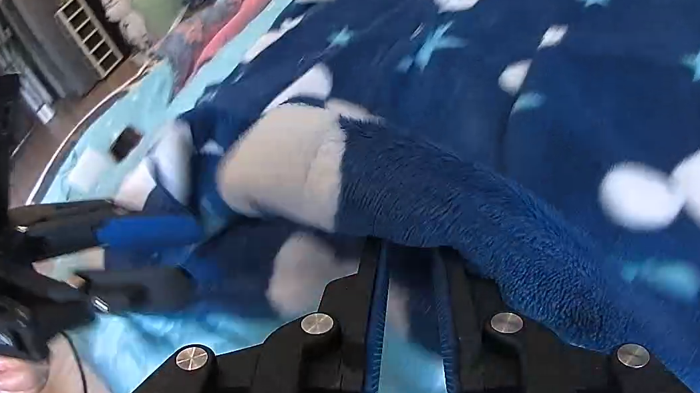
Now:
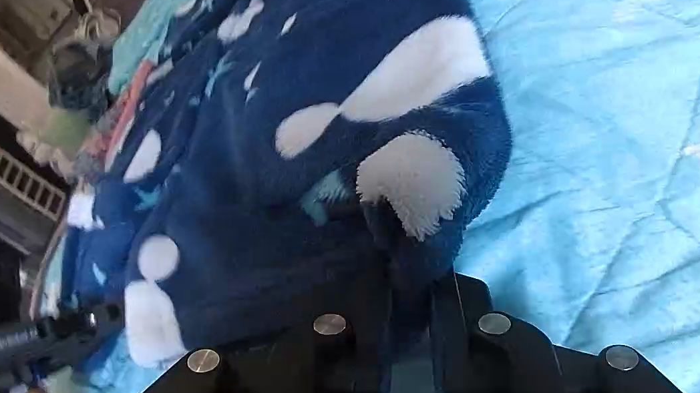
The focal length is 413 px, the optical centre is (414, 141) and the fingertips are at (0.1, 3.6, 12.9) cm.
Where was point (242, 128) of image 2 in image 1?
[507, 139]
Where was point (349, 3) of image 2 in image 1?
[638, 55]
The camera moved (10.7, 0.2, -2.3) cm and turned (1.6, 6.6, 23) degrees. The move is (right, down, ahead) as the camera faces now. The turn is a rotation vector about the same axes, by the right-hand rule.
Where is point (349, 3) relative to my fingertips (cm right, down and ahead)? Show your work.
In image 1: (638, 55)
Lens distortion: too large to triangulate
Depth by eye ≈ 22.1 cm
Right of the camera ≈ -3.7 cm
Down from the camera ≈ -7.7 cm
Offset = (right, down, depth) - fingertips = (-3.7, -7.7, 22.1) - (0.1, 3.6, 12.9) = (-3.8, -11.3, 9.2) cm
If I closed now, would that point be between the fingertips? no
